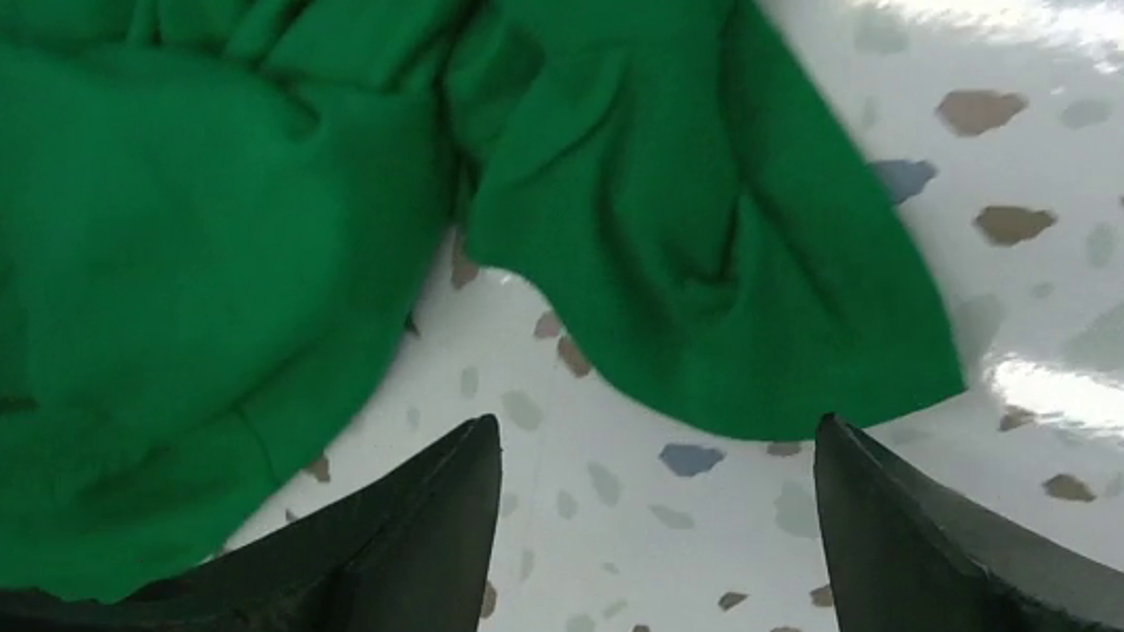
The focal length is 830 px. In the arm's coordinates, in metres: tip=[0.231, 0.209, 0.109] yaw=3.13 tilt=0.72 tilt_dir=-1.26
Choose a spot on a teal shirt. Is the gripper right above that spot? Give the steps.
Teal shirt: at (280, 53)
Going straight down, the gripper lands at: (739, 349)
Error right in the picture ≈ -0.117 m
Error up in the picture ≈ 0.079 m
Picture right, in the arm's axes = (cos(yaw), sin(yaw)) = (cos(3.13), sin(3.13)) = (-1.000, 0.012)
Picture up, in the arm's axes = (-sin(yaw), cos(yaw)) = (-0.012, -1.000)
Move = error right · picture right + error up · picture up = -0.117 · (-1.000, 0.012) + 0.079 · (-0.012, -1.000) = (0.116, -0.080) m
Goal = tip + move = (0.231, 0.209) + (0.116, -0.080) = (0.347, 0.129) m
Length of the move = √(0.116² + (-0.080)²) = 0.141 m
Lined up (within 0.02 m)? 0.141 ≥ 0.02, so no
